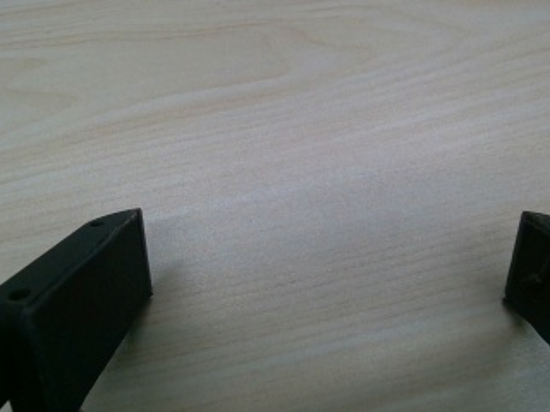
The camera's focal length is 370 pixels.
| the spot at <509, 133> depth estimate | 11.9 cm |
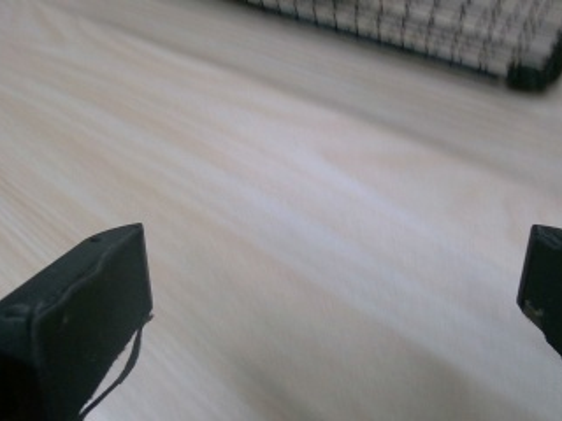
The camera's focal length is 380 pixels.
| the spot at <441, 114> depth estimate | 18.0 cm |
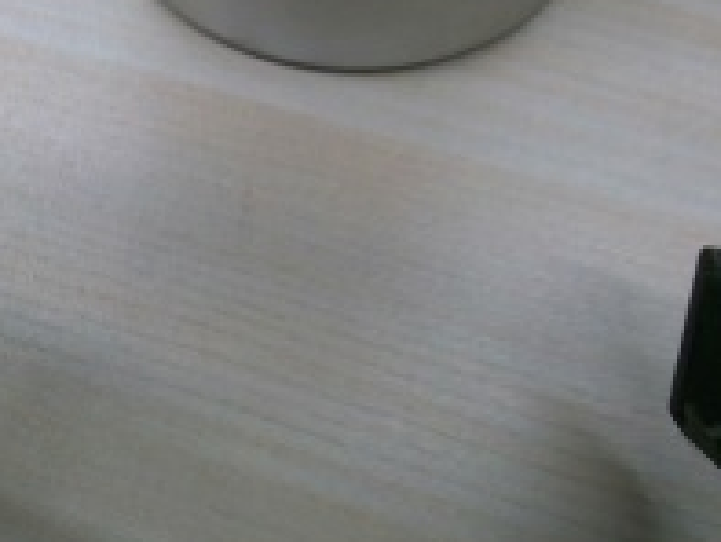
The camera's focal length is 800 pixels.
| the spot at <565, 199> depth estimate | 12.5 cm |
